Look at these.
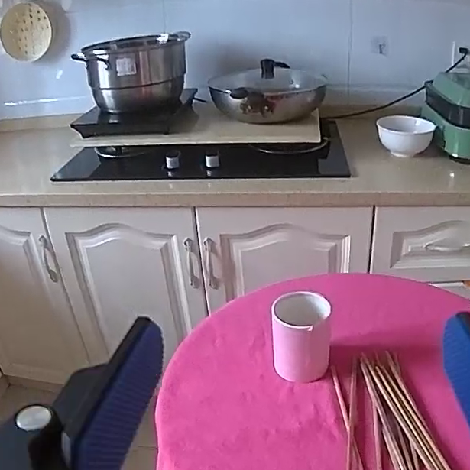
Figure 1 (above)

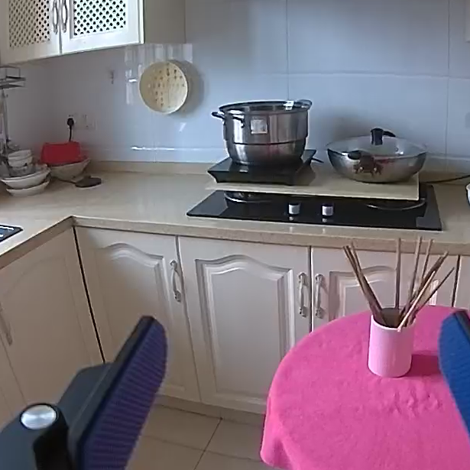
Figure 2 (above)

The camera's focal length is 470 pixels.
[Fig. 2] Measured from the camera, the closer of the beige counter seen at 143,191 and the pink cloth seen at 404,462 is the pink cloth.
